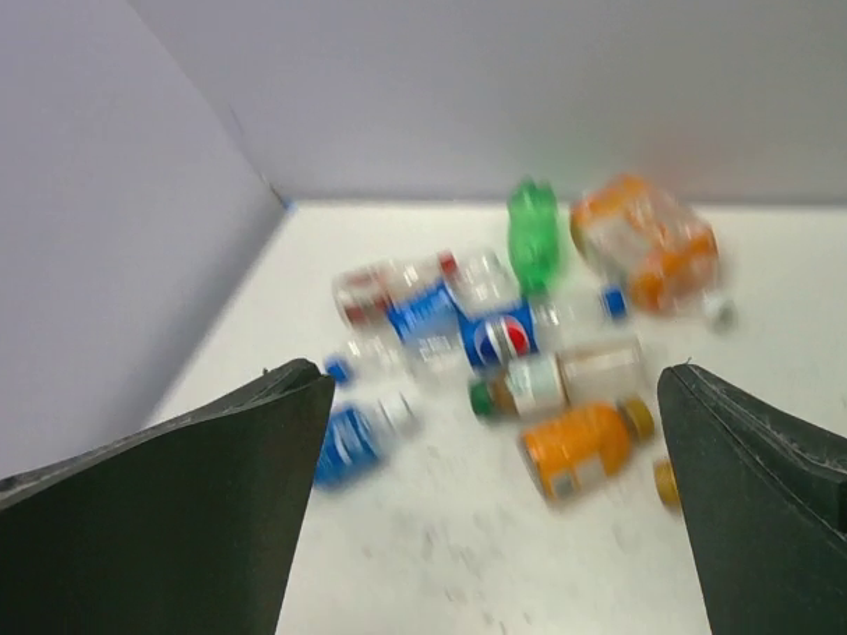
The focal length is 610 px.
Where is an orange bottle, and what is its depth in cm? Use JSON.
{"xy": [576, 447], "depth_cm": 51.1}
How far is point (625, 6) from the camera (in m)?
0.561
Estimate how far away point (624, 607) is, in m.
0.472
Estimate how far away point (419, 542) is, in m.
0.553
